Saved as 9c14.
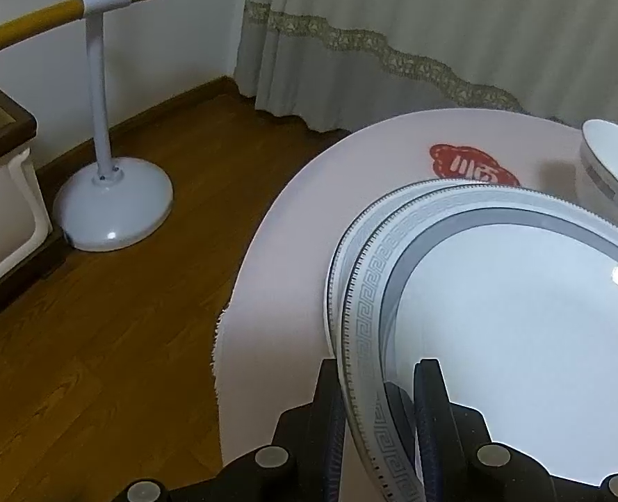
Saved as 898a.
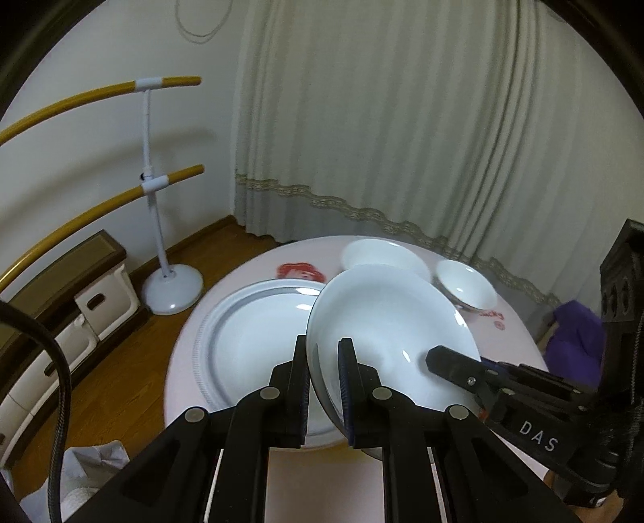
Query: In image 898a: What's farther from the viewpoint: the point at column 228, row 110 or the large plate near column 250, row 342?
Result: The point at column 228, row 110
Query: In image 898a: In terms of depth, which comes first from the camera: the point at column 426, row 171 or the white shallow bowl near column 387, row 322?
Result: The white shallow bowl near column 387, row 322
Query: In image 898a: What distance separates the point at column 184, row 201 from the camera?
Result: 150.2 cm
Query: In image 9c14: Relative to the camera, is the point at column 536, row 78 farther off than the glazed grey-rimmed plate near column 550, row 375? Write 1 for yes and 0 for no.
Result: 1
